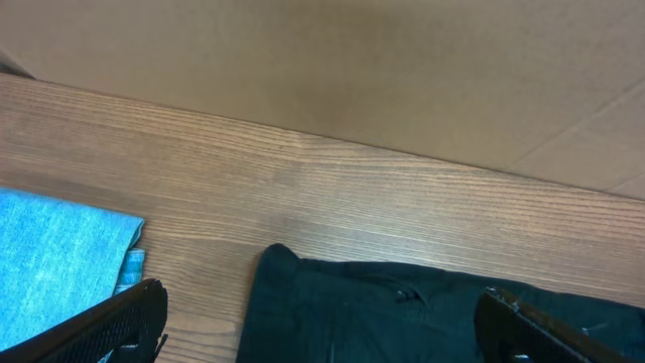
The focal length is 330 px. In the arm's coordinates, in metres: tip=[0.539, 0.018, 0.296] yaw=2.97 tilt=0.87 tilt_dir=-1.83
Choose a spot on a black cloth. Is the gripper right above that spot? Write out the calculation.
Black cloth: at (337, 312)
Where the gripper would land: (296, 315)
Error right in the picture ≈ 0.044 m
Error up in the picture ≈ 0.005 m
Picture right, in the arm's axes = (cos(yaw), sin(yaw)) = (cos(2.97), sin(2.97)) = (-0.985, 0.171)
Picture up, in the arm's axes = (-sin(yaw), cos(yaw)) = (-0.171, -0.985)
Move = error right * picture right + error up * picture up = 0.044 * (-0.985, 0.171) + 0.005 * (-0.171, -0.985) = (-0.044, 0.003) m
New position = tip + move = (0.539, 0.018) + (-0.044, 0.003) = (0.495, 0.021) m
Distance to move = sqrt((-0.044)^2 + 0.003^2) = 0.044 m
Lined up (within 0.02 m)? 0.044 >= 0.02, so no
